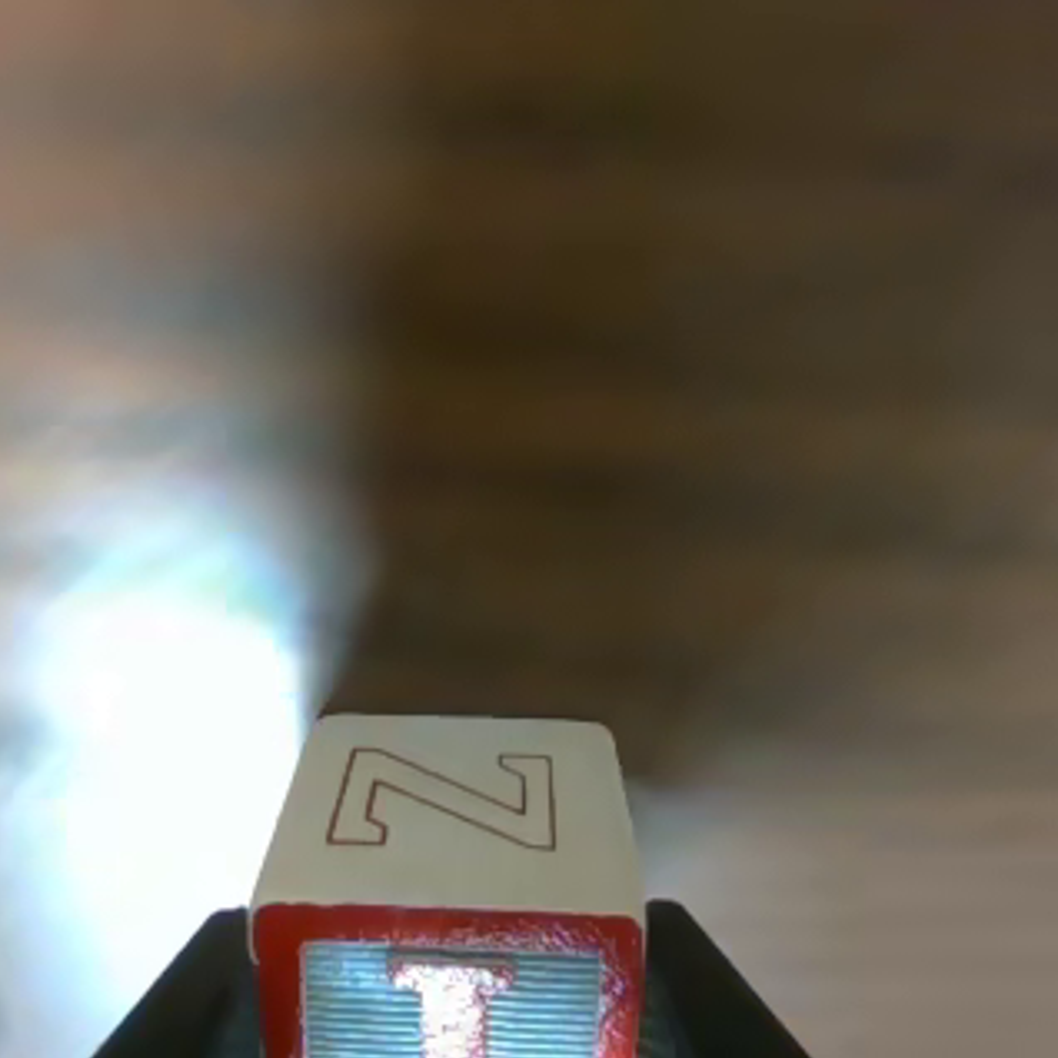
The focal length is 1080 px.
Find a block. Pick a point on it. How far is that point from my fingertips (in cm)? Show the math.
Where the fingertips would meet: pixel (426, 990), depth ≈ 9.5 cm
Block: pixel (450, 899), depth ≈ 7.8 cm
Forward = object depth − fingertip depth = 7.8 − 9.5 = -1.7 cm
Right of the fingertips ≈ 0.2 cm
Down from the fingertips ≈ -1.3 cm
Distance = √(forward² + right² + down²) = √((-1.7)² + 0.2² + (-1.3)²) = 2.1 cm
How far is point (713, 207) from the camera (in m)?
0.089
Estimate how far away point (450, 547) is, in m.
0.101
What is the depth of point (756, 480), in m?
0.097
